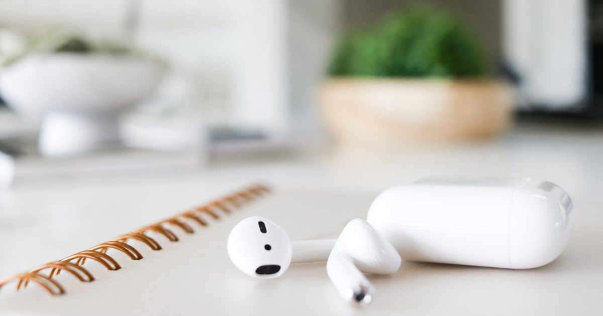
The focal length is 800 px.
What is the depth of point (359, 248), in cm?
20.0
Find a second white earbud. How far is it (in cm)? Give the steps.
Pixel: (360, 261)
Endpoints: (346, 299), (372, 226)
Apparent span = sqrt((372 - 346)^2 + (299 - 226)^2) = 77 px
True span ≈ 1.9 cm
Depth = focal length * true span / apparent span = 800 * 1.9 / 77 = 19.7 cm
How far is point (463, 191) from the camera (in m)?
0.210
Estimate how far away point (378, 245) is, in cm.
20.0
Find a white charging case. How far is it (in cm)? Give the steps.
Pixel: (477, 220)
Endpoints: (367, 217), (573, 224)
Apparent span = sqrt((573 - 367)^2 + (224 - 217)^2) = 206 px
True span ≈ 5.3 cm
Depth = focal length * true span / apparent span = 800 * 5.3 / 206 = 20.6 cm
